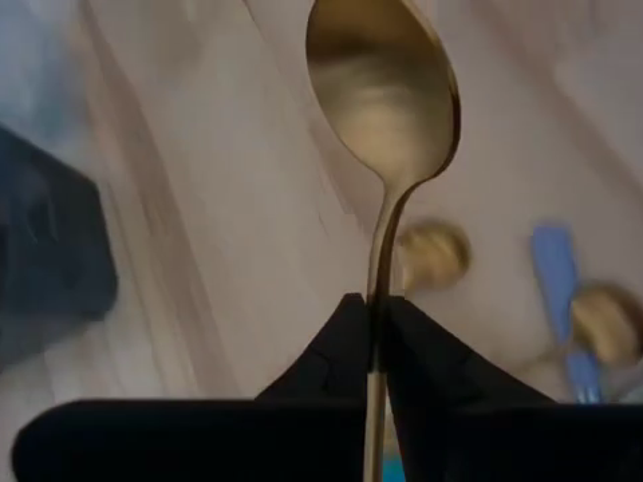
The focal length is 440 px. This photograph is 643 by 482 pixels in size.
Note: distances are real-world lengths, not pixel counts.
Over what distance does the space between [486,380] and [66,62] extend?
1.513ft

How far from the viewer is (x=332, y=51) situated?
10.3 cm

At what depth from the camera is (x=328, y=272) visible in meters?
0.264

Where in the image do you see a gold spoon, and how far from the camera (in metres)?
(383, 93), 0.098 metres

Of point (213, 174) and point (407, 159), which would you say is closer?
point (407, 159)

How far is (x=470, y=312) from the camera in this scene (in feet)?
0.752

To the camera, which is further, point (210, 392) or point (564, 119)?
point (210, 392)

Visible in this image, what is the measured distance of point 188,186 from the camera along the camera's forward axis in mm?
319

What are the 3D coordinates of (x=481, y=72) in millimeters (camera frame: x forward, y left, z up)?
(259, -98, 103)

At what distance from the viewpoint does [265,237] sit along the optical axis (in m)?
0.286

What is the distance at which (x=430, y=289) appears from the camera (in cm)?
24.0

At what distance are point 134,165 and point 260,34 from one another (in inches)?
5.49

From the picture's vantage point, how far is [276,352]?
264mm

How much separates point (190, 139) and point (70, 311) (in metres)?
0.146

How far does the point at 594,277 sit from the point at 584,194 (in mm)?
45

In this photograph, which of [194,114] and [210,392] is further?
[194,114]

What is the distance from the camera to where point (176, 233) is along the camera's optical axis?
0.313 m

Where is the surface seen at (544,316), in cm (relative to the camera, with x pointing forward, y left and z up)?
(21.6, -11.5, -3.9)
